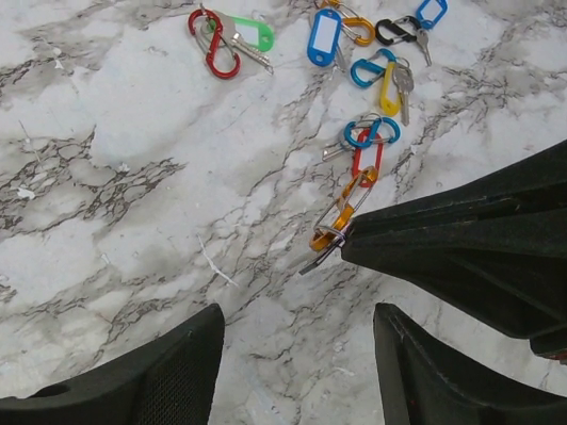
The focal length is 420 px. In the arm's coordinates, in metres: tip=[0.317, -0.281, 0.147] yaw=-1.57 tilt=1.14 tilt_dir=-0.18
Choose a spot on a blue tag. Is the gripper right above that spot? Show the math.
Blue tag: pixel (326, 31)
Going straight down, the gripper lands at: (231, 334)
Error right in the image: about 0.062 m
Error up in the image: about 0.239 m
Image right, in the arm's axes = (cos(yaw), sin(yaw)) = (cos(-1.57), sin(-1.57)) = (0.001, -1.000)
Image up, in the arm's axes = (-sin(yaw), cos(yaw)) = (1.000, 0.001)
Move = error right * image right + error up * image up = 0.062 * (0.001, -1.000) + 0.239 * (1.000, 0.001) = (0.239, -0.062) m
Target = tip + move = (0.317, -0.281) + (0.239, -0.062) = (0.556, -0.343) m
Length of the move = sqrt(0.239^2 + (-0.062)^2) = 0.247 m
Lined up (within 0.02 m)? 0.247 >= 0.02, so no
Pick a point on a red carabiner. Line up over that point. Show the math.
Red carabiner: pixel (224, 75)
Going straight down, the gripper lands at: (231, 334)
Error right in the image: about -0.015 m
Error up in the image: about 0.180 m
Image right, in the arm's axes = (cos(yaw), sin(yaw)) = (cos(-1.57), sin(-1.57)) = (0.001, -1.000)
Image up, in the arm's axes = (-sin(yaw), cos(yaw)) = (1.000, 0.001)
Move = error right * image right + error up * image up = -0.015 * (0.001, -1.000) + 0.180 * (1.000, 0.001) = (0.180, 0.015) m
Target = tip + move = (0.317, -0.281) + (0.180, 0.015) = (0.497, -0.266) m
Length of the move = sqrt(0.180^2 + 0.015^2) = 0.181 m
Lined up already (within 0.02 m)? 0.181 >= 0.02, so no
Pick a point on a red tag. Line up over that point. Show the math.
Red tag: pixel (369, 157)
Going straight down, the gripper lands at: (231, 334)
Error right in the image: about 0.102 m
Error up in the image: about 0.141 m
Image right, in the arm's axes = (cos(yaw), sin(yaw)) = (cos(-1.57), sin(-1.57)) = (0.001, -1.000)
Image up, in the arm's axes = (-sin(yaw), cos(yaw)) = (1.000, 0.001)
Move = error right * image right + error up * image up = 0.102 * (0.001, -1.000) + 0.141 * (1.000, 0.001) = (0.141, -0.102) m
Target = tip + move = (0.317, -0.281) + (0.141, -0.102) = (0.458, -0.383) m
Length of the move = sqrt(0.141^2 + (-0.102)^2) = 0.174 m
Lined up already (within 0.02 m)? 0.174 >= 0.02, so no
